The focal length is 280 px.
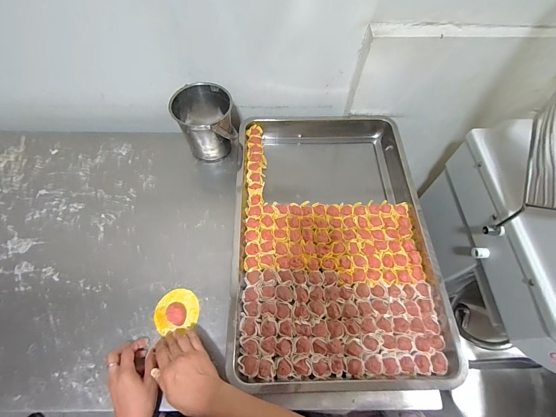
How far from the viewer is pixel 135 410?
0.426 meters

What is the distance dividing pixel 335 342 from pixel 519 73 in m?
0.700

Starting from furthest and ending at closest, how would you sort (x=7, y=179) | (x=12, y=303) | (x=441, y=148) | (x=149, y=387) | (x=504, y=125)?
(x=441, y=148) → (x=7, y=179) → (x=504, y=125) → (x=12, y=303) → (x=149, y=387)

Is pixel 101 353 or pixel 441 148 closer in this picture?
pixel 101 353

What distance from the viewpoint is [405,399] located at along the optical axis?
1.575 ft

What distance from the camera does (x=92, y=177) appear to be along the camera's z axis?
681mm

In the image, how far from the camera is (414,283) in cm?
53.5

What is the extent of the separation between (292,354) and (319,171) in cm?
42.3

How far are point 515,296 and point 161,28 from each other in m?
0.945

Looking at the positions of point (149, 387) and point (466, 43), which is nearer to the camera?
point (149, 387)

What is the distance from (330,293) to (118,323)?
39.7cm

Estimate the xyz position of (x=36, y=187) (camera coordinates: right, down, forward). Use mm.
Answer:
(-564, -49, 667)

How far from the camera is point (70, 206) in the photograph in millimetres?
638

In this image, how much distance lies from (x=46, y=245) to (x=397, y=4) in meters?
0.851

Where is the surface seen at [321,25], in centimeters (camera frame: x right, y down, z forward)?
(8.6, -36.5, 56.7)

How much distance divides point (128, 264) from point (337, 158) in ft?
1.781

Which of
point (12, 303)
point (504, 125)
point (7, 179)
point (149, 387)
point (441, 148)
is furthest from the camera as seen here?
point (441, 148)

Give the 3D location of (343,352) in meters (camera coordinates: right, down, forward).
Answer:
(0.111, 0.242, 0.479)

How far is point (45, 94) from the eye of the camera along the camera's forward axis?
0.772 metres

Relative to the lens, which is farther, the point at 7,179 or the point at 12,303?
the point at 7,179

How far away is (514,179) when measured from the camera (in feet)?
1.862

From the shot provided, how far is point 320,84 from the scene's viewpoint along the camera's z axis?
2.236 feet

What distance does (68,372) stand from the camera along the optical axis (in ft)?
1.605
